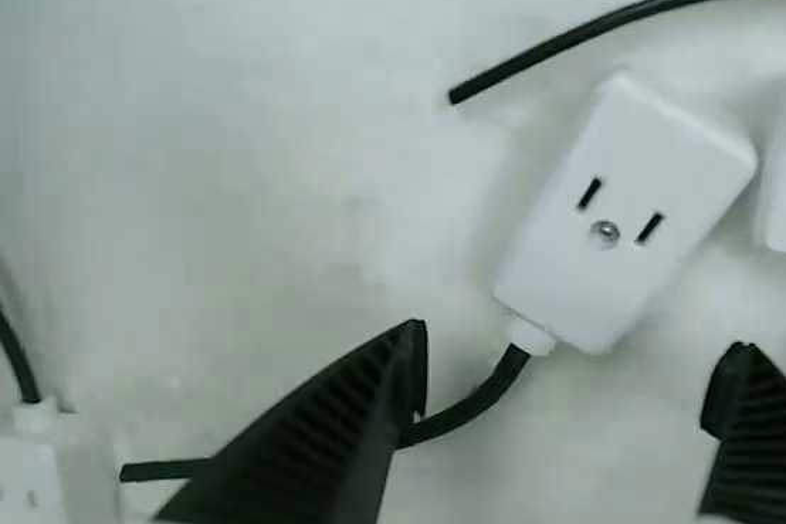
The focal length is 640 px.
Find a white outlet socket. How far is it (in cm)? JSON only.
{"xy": [624, 213], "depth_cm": 12.8}
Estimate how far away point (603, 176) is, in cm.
12.7
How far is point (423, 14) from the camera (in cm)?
14.3
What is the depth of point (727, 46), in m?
0.129
